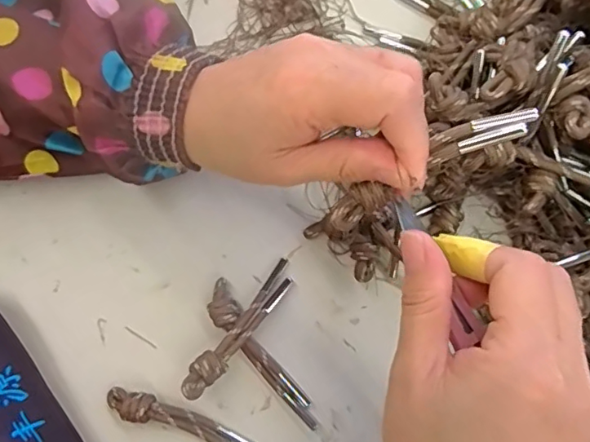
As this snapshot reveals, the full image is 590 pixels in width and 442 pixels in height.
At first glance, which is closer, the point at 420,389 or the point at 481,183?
the point at 420,389

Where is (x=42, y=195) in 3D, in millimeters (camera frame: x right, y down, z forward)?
(-149, -15, 309)

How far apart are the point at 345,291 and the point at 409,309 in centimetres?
10.6

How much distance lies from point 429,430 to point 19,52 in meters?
0.239

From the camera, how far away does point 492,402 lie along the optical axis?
17.4 centimetres

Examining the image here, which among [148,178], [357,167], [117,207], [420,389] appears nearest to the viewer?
[420,389]

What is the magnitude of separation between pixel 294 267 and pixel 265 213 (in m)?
0.035

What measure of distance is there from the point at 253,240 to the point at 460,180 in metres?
0.121

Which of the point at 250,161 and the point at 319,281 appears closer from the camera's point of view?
the point at 250,161

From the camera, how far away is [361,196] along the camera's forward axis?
22.7cm

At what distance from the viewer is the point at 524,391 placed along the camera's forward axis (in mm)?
171

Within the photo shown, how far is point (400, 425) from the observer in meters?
0.195

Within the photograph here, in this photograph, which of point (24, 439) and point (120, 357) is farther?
point (120, 357)

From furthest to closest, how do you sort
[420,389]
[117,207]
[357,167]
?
[117,207] > [357,167] > [420,389]

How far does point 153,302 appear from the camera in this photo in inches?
11.77

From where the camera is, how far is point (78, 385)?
280mm

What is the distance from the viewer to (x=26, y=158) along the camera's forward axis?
0.915 ft

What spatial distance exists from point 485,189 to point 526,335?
146 mm

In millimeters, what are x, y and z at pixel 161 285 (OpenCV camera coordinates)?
(-77, 37, 302)

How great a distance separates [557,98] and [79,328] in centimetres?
27.7

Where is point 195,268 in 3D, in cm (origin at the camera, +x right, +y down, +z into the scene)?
(-5.7, 2.8, 30.5)

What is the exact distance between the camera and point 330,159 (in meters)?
0.219

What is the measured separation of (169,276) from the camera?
30.4cm
